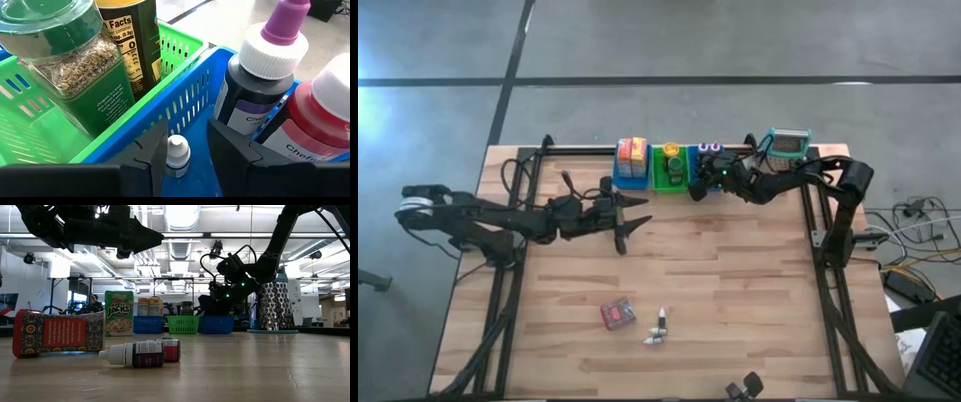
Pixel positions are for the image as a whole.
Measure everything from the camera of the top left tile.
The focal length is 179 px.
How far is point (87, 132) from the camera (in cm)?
11.9
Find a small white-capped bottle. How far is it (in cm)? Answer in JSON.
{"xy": [178, 155], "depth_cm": 10.7}
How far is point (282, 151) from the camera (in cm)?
10.0
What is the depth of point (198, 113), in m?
0.16
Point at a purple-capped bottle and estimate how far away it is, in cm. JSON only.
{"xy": [257, 82], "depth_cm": 8.8}
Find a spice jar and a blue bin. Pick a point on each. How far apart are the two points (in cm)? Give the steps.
Spice jar: pixel (66, 65), depth ≈ 8.1 cm
Blue bin: pixel (180, 104), depth ≈ 13.2 cm
Offset in the image plane ≈ 5.7 cm
Depth offset = 13.2 - 8.1 = 5.1 cm
Straight-line distance = √(offset in the image plane² + depth offset²) = √(5.7² + 5.1²) = 7.6 cm
